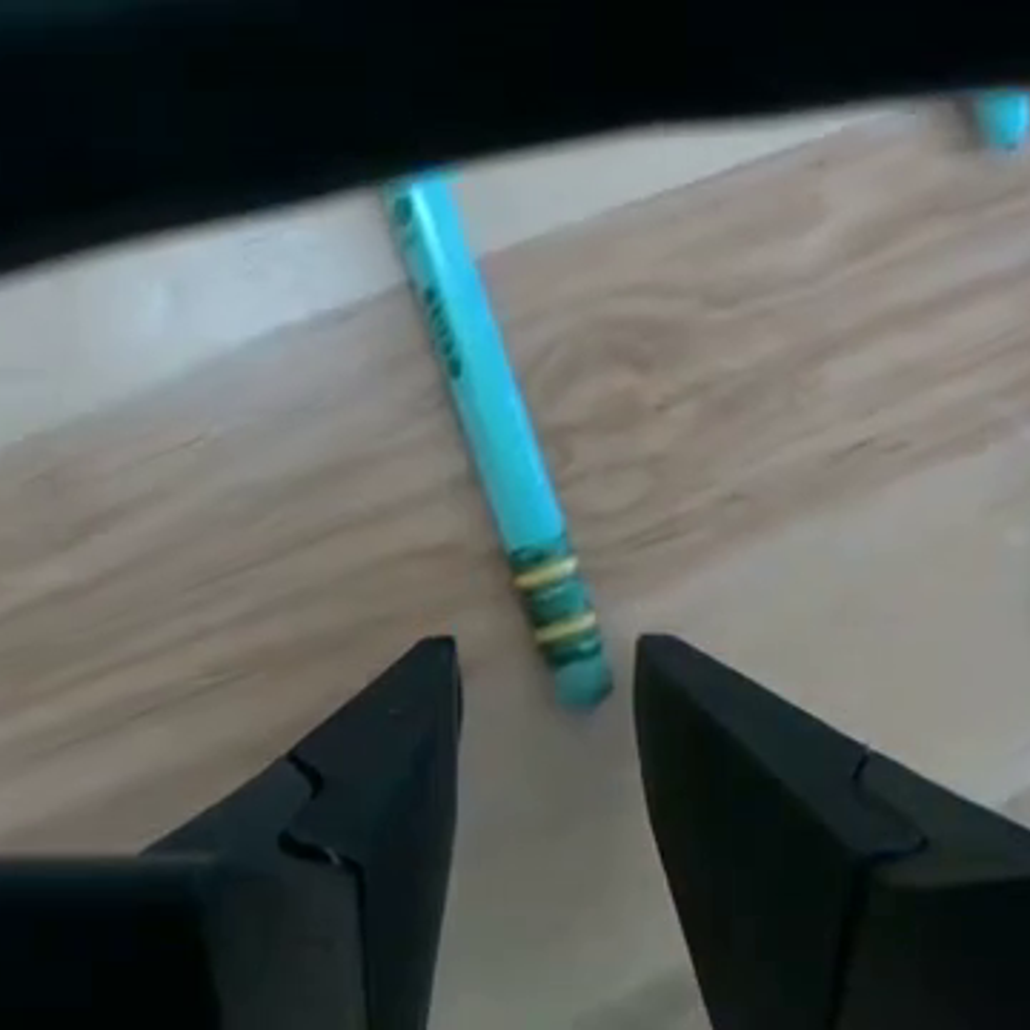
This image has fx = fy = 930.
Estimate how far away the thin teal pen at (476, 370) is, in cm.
10.9
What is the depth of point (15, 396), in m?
0.10
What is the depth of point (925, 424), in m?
0.12
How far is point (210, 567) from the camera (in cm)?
10.5
